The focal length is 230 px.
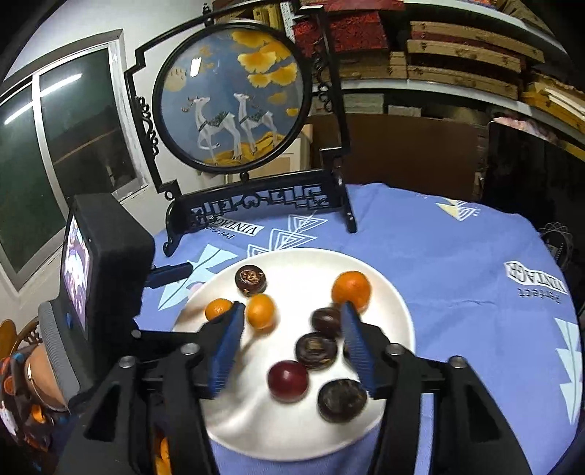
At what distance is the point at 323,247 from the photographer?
36.3cm

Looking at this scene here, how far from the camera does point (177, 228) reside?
17.73 inches

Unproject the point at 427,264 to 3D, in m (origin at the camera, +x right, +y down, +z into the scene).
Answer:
(0.193, 0.023, 0.285)

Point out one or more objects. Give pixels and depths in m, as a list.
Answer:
- blue printed tablecloth (457, 255): 0.280 m
- decorative deer screen (234, 105): 0.326 m

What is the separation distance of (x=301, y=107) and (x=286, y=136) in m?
0.058

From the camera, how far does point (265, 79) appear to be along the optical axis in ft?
0.977

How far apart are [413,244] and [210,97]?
16.94 inches

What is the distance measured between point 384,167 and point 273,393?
1.041 metres

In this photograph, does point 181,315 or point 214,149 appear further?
point 214,149

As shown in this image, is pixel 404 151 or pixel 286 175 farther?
pixel 404 151

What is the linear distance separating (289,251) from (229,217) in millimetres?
223

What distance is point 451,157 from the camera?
0.738 metres

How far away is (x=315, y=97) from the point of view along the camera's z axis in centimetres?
32.6

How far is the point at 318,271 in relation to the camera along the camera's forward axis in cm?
29.3

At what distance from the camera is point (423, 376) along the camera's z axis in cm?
6.3

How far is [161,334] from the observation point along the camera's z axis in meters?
0.124

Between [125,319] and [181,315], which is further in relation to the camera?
[181,315]

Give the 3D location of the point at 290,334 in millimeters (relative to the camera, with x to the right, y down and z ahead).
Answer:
(-4, 94, 236)
